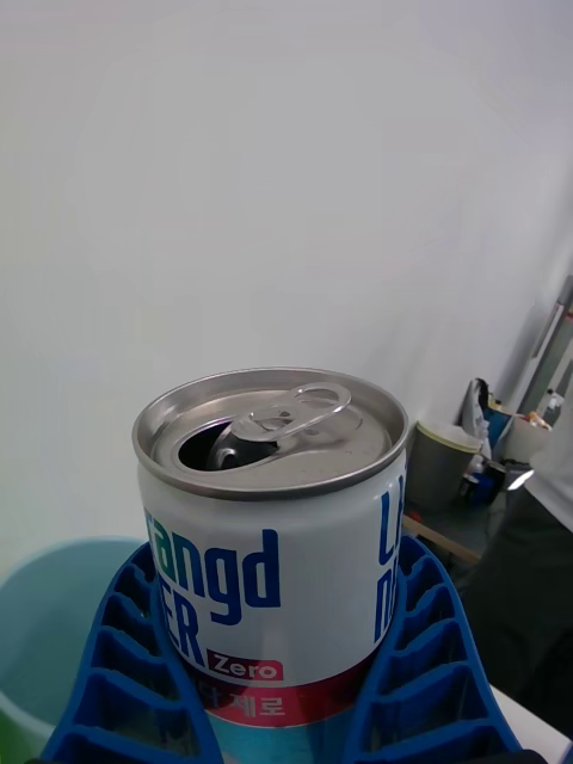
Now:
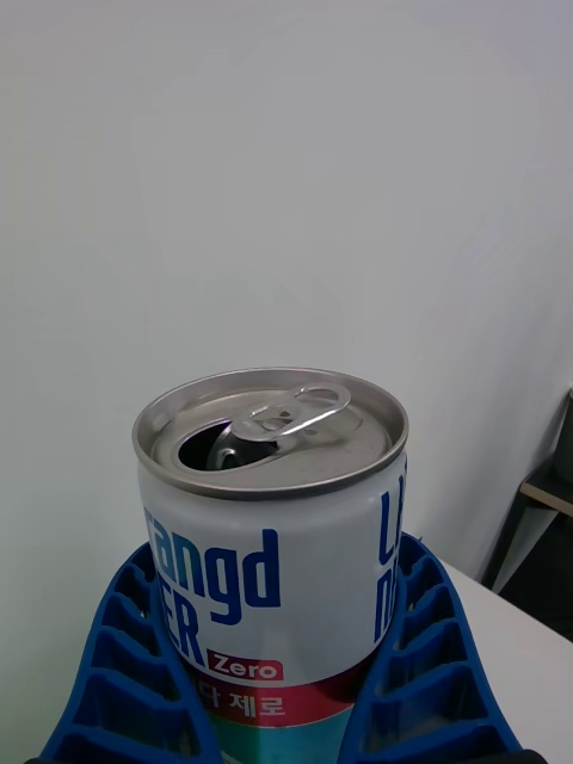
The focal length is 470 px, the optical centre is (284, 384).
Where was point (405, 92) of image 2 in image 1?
[258, 173]
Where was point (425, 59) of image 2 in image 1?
[274, 153]
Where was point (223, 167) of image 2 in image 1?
[115, 206]
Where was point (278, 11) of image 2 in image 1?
[163, 113]
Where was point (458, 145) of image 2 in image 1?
[303, 213]
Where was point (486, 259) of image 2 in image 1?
[329, 300]
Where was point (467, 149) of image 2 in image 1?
[310, 217]
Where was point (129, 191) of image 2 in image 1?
[45, 213]
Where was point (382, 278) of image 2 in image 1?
[238, 301]
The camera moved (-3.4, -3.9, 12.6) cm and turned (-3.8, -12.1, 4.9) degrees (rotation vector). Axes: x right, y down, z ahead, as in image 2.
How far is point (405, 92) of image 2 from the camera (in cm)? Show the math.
In image 1: (258, 173)
Lens distortion: small
With the camera's turn undone = (258, 173) rotated by (3.8, 12.1, -4.9) degrees = (338, 132)
Shift in x = 338 - 405 = -67 px
Pixels from centre = 338 - 284 = 54 px
Depth = (focal length × move right - pixels from centre × move ahead) / shift = (470 × (-3.4) - 54 × 12.6) / (-67) = (-1598 - 680.4) / (-67) = -2278.4 / (-67) = 34.0 cm
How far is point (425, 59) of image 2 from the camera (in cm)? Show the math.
In image 1: (274, 153)
Lens distortion: small
With the camera's turn undone = (274, 153) rotated by (3.8, 12.1, -4.9) degrees = (353, 107)
Shift in x = 353 - 425 = -72 px
Pixels from centre = 353 - 284 = 69 px
Depth = (focal length × move right - pixels from centre × move ahead) / shift = (470 × (-3.4) - 69 × 12.6) / (-72) = (-1598 - 869.4) / (-72) = -2467.4 / (-72) = 34.3 cm
